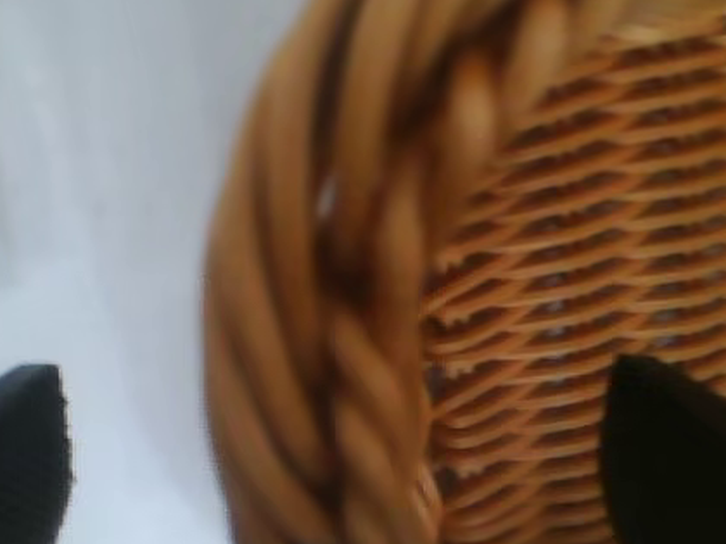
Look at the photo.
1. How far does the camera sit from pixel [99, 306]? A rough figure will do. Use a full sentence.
The distance between the lens and pixel [99, 306] is 15 cm.
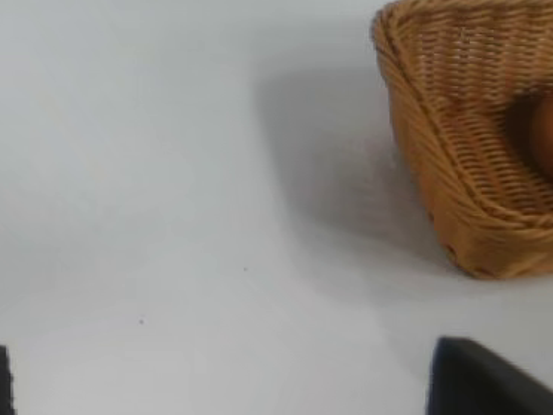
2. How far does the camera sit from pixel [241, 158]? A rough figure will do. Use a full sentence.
The distance between the lens and pixel [241, 158] is 50 cm.
